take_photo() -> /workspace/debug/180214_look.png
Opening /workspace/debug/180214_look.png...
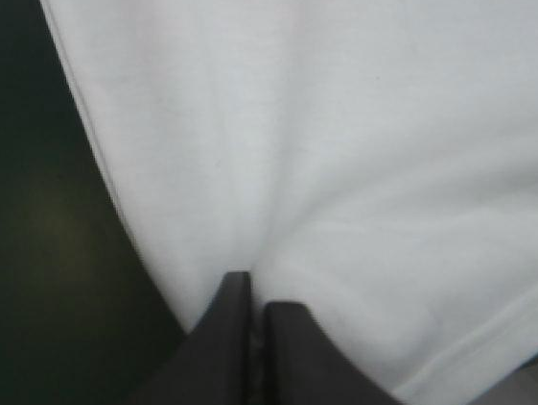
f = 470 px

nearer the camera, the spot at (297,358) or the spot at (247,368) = spot at (297,358)
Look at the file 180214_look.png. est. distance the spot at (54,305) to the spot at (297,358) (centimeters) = 16
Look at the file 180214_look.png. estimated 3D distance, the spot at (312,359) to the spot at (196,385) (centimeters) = 2
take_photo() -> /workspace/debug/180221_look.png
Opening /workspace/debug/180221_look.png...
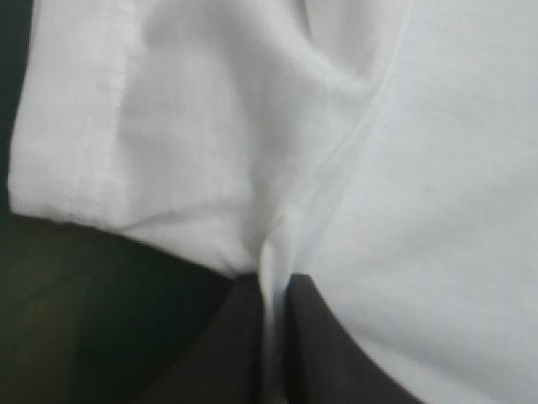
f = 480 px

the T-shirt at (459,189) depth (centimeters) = 13
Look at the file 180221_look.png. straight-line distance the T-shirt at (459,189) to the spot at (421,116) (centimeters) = 2
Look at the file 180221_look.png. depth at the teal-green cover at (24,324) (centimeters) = 14
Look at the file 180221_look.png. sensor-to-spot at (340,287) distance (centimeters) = 13
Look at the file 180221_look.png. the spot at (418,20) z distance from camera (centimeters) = 14
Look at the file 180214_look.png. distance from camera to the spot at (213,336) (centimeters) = 9
